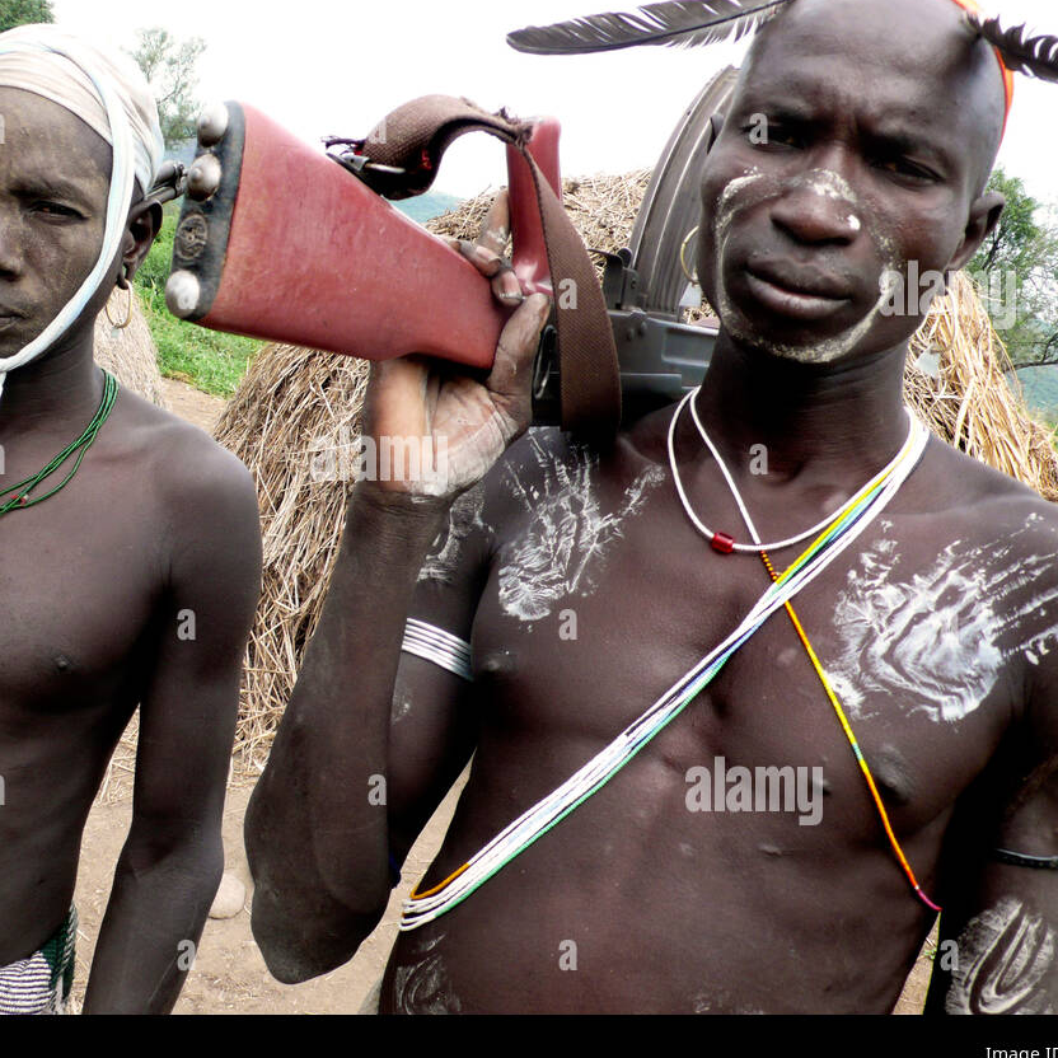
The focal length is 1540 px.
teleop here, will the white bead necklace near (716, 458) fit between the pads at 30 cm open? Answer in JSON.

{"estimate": true}

